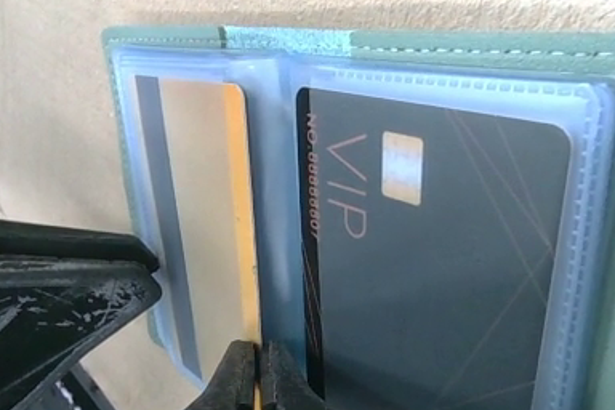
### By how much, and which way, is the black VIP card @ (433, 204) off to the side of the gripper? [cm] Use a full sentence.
The lateral offset of the black VIP card @ (433, 204) from the gripper fingertips is 2.7 cm right.

